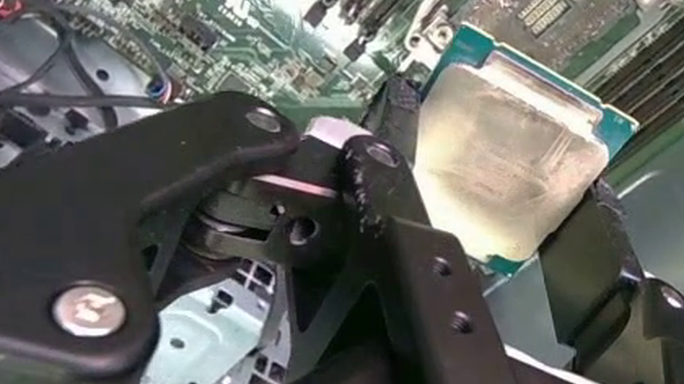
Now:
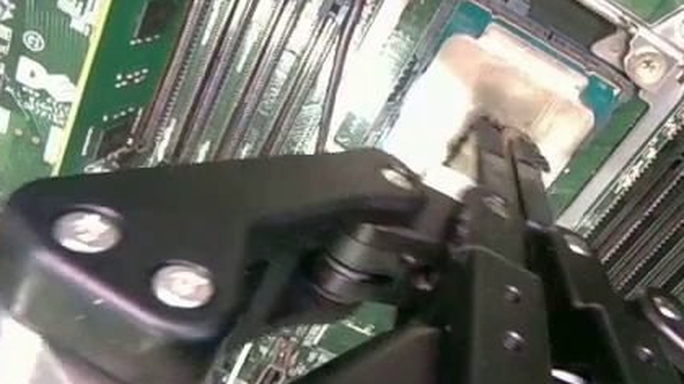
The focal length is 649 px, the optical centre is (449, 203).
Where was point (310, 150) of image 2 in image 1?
[425, 2]
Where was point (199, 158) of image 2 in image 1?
out of view
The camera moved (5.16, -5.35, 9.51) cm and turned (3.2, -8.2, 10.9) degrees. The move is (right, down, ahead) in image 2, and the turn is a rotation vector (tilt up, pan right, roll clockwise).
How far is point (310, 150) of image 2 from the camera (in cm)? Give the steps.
In image 1: (425, 2)
Lens distortion: small
Without the rotation = (425, 2) rotated by (-3.2, 8.2, -10.9) degrees = (484, 40)
Parallax in x = 484 - 310 = 174 px
Pixels from centre = 484 - 449 = 35 px
Depth = (focal length * move right - pixels from centre * move ahead) / parallax = (649 * 5.16 - 35 * 9.51) / 174 = (3348.84 - 332.85) / 174 = 3015.99 / 174 = 17.3 cm
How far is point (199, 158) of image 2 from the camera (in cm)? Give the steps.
In image 1: out of view, so can't triangulate
Depth by eye: about 17.5 cm
